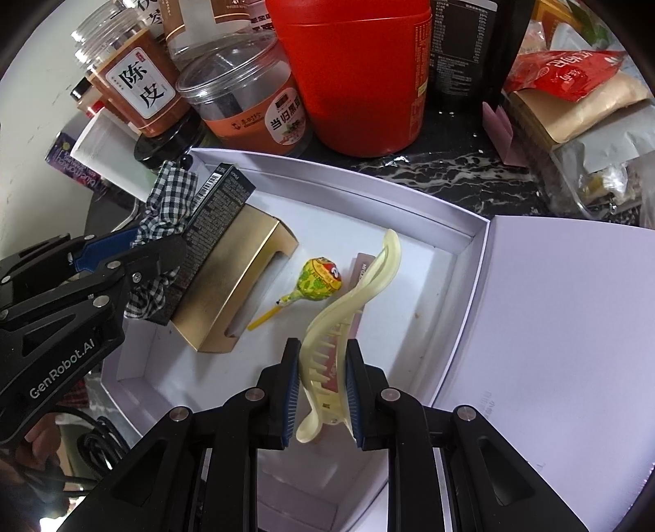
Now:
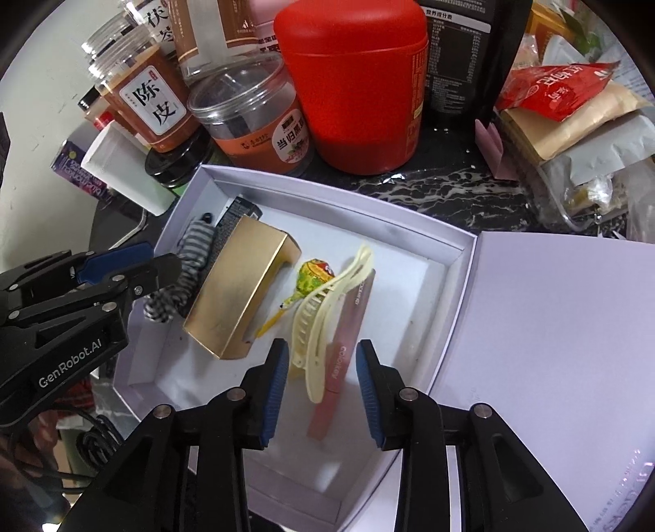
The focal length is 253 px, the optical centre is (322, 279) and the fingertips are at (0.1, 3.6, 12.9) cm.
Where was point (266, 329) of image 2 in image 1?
[258, 324]
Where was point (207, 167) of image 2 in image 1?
[197, 151]
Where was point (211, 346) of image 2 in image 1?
[195, 340]
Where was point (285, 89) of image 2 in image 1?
[278, 66]
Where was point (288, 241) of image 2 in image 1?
[280, 228]
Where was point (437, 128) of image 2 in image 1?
[442, 111]
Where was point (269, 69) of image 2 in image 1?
[262, 46]
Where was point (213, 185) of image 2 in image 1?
[204, 169]
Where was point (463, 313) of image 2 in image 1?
[476, 306]
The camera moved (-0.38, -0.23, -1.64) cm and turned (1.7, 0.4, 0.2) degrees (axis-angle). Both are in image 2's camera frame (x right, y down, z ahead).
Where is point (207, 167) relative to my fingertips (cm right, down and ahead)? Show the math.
Match in image 1: (197, 151)
Lens distortion: too large to triangulate
Depth by eye ≈ 18.1 cm
Right of the camera ≈ -9.6 cm
Down from the camera ≈ -9.3 cm
Offset = (right, down, depth) − fingertips = (-9.6, -9.3, 18.1) − (0.1, 3.6, 12.9) = (-9.7, -12.9, 5.2) cm
Between the fingers? no
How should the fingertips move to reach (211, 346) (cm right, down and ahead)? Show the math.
Match in image 1: (195, 340)
Lens distortion: too large to triangulate
Depth by eye ≈ 15.8 cm
Right of the camera ≈ -7.6 cm
Down from the camera ≈ 4.7 cm
Offset = (right, down, depth) − fingertips = (-7.6, 4.7, 15.8) − (0.1, 3.6, 12.9) = (-7.7, 1.1, 2.9) cm
Between the fingers? no
